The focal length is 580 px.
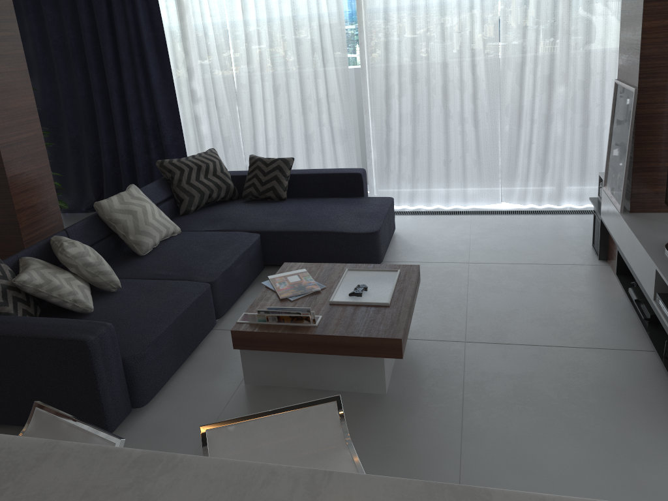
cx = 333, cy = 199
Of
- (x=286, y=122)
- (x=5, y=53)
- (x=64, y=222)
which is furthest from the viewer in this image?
(x=64, y=222)

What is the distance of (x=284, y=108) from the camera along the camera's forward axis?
17.8 feet

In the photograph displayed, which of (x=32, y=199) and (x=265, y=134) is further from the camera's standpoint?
(x=265, y=134)

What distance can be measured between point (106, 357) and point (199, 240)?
157 centimetres

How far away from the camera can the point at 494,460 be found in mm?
2225

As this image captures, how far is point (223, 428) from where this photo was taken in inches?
57.7

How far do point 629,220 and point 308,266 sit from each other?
5.90 ft

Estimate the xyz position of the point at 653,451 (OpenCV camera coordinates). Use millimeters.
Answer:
(1222, 963, 2201)

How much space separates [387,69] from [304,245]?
5.94 ft

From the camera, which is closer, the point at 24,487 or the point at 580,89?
the point at 24,487

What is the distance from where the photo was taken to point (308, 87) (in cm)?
529

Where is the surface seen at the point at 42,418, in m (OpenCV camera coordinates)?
(-0.80, 0.61, 1.59)

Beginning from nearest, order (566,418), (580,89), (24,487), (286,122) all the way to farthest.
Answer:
(24,487)
(566,418)
(580,89)
(286,122)

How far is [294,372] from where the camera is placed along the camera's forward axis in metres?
2.76

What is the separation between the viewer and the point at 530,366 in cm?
280

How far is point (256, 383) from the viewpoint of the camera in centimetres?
283

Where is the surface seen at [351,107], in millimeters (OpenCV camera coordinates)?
(157, -829, 5242)

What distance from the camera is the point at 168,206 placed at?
4573mm

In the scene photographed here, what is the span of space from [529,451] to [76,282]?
2.35 meters

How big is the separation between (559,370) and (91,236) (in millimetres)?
2860

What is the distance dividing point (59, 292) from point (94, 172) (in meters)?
3.36

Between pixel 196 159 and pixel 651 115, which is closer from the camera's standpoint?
pixel 651 115

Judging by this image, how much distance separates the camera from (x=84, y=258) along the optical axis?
3.16 metres
